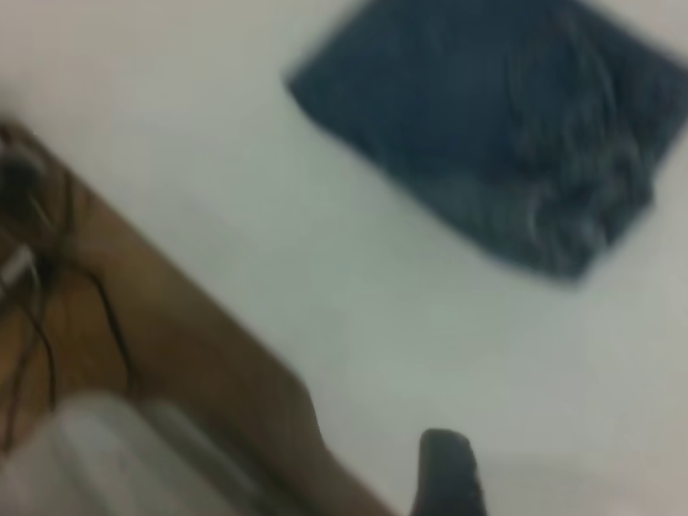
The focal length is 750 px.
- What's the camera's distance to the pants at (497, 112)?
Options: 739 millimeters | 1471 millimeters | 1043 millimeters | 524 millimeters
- 524 millimeters
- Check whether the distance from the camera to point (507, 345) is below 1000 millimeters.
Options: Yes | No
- Yes
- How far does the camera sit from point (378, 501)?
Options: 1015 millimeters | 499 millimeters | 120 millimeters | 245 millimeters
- 499 millimeters
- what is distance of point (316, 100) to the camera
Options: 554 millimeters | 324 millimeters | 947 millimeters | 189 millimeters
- 554 millimeters
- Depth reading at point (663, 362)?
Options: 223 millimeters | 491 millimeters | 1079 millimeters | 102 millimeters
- 491 millimeters
